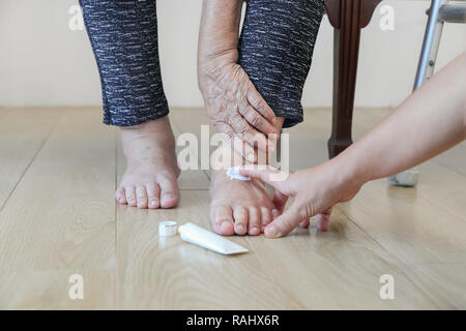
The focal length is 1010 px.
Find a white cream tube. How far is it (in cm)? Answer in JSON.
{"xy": [208, 240], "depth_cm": 141.6}
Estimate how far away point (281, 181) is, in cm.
146.9
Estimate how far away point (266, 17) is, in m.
1.577
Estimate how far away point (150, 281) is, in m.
1.302
